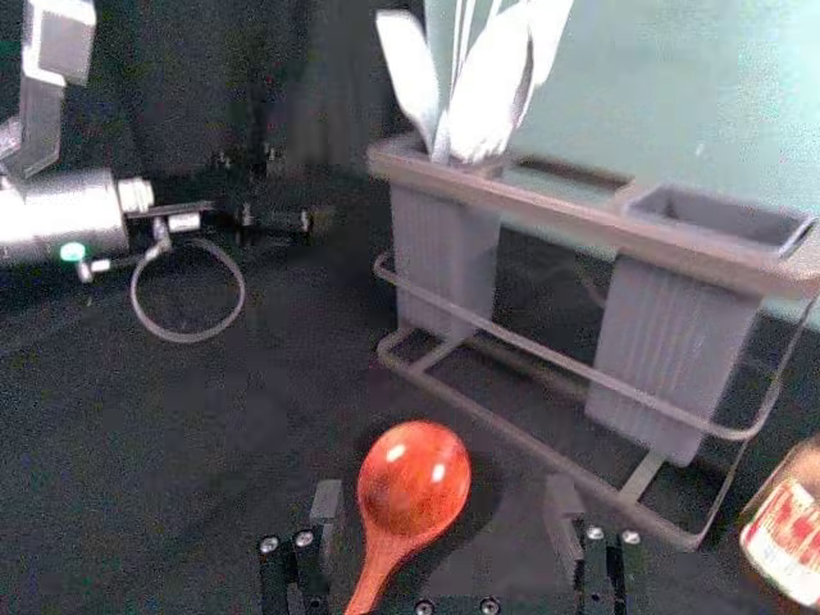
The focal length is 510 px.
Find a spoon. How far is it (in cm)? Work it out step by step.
Pixel: (414, 474)
Edges: (361, 515), (450, 524)
Size in pixels = √((450 - 361)² + (524 - 515)²) = 89 px
Real size ≈ 4.7 cm
Depth = focal length × real size / size in pixels = 510 × 4.7 / 89 = 26.9 cm
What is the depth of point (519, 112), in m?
0.260
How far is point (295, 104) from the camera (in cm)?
83.2
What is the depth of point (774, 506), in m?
0.227
